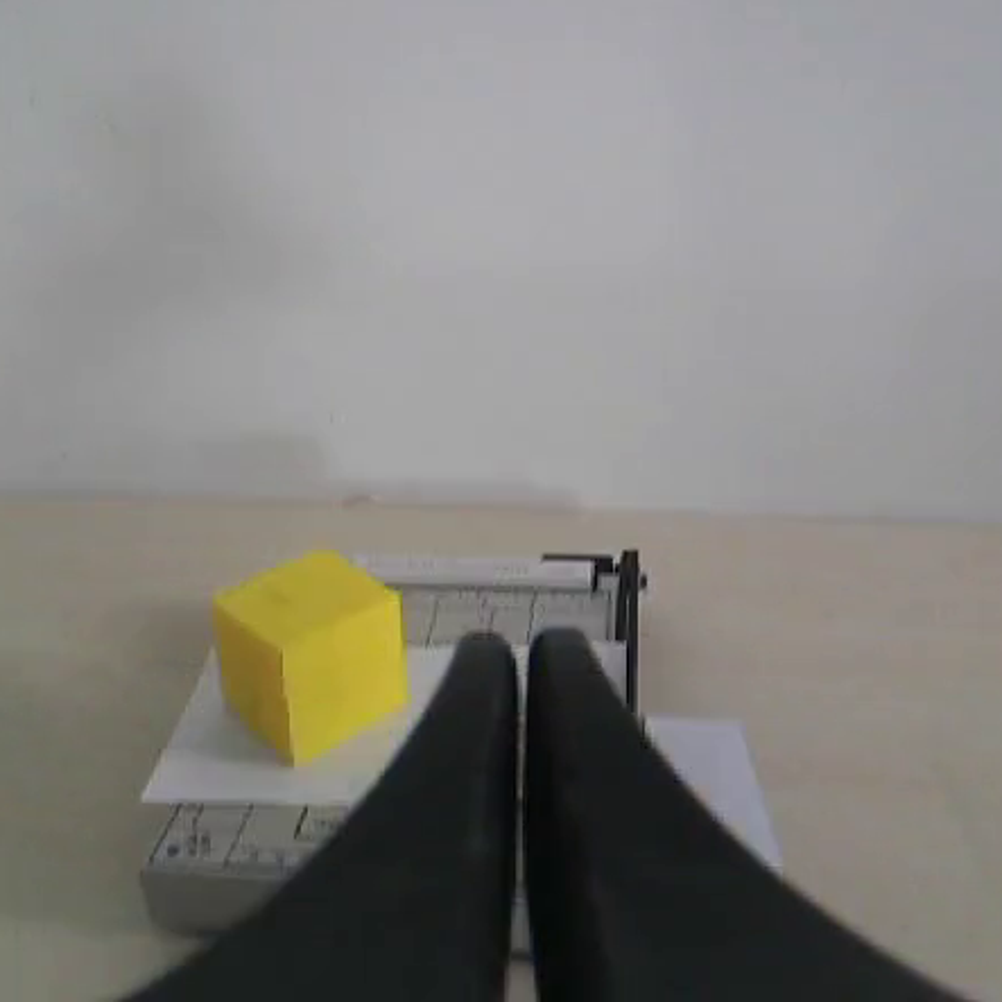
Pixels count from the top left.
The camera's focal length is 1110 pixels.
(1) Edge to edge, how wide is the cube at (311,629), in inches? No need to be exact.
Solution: Approximately 4 in
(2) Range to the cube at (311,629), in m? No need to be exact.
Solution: Approximately 0.47 m
